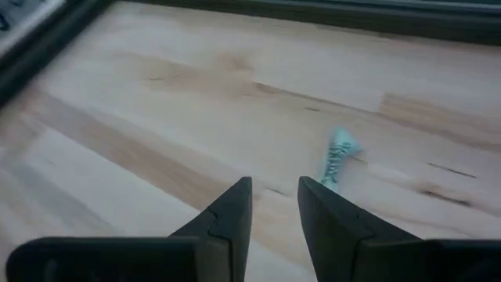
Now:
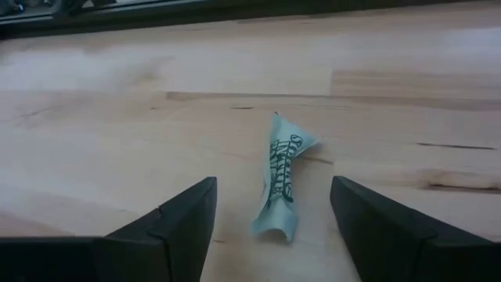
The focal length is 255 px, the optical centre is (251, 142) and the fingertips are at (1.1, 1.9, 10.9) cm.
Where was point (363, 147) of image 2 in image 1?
[390, 158]
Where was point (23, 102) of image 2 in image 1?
[148, 66]
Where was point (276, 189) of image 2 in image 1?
[328, 174]
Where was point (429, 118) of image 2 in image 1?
[442, 148]
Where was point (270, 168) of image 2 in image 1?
[327, 160]
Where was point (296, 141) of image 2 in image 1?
[347, 147]
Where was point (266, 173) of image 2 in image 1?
[324, 162]
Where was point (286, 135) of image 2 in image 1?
[340, 141]
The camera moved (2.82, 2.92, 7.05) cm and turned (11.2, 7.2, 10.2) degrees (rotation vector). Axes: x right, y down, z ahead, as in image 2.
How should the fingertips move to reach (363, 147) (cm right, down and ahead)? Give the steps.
Same point in image 1: (390, 158)
Lens distortion: small
With the camera's turn undone = (390, 158) rotated by (-11.2, -7.2, -10.2) degrees = (358, 185)
Disparity in y = 185 − 147 = 38 px
Pixels from centre = 185 − 142 = 43 px
Depth = (focal length × move down − pixels from centre × move ahead) / disparity = (255 × 2.92 − 43 × 7.05) / 38 = (744.6 − 303.15) / 38 = 441.45 / 38 = 11.6 cm
Right of the camera = (x − centre x) × depth / focal length = (363 − 251) × 11.6 / 255 = 5.1 cm
Down from the camera = (y − centre y) × depth / focal length = (147 − 142) × 11.6 / 255 = 0.2 cm
Offset = (right, down, depth) − fingertips = (5.1, 0.2, 11.6) − (1.1, 1.9, 10.9) = (4.0, -1.7, 0.7) cm
Between the fingers? maybe
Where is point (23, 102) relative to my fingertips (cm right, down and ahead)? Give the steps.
Same point in image 1: (148, 66)
Lens distortion: small
With the camera's turn undone = (148, 66) rotated by (-11.2, -7.2, -10.2) degrees = (105, 137)
Disparity in x = 105 − 23 = 82 px
Pixels from centre = 105 − 251 = -146 px
Depth = (focal length × move right − pixels from centre × move ahead) / disparity = (255 × 2.82 − (-146) × 7.05) / 82 = (719.1 − (-1029.3)) / 82 = 1748.4 / 82 = 21.3 cm
Right of the camera ≈ -19.3 cm
Down from the camera ≈ -3.4 cm
Offset = (right, down, depth) − fingertips = (-19.3, -3.4, 21.3) − (1.1, 1.9, 10.9) = (-20.4, -5.3, 10.4) cm
Between the fingers? no
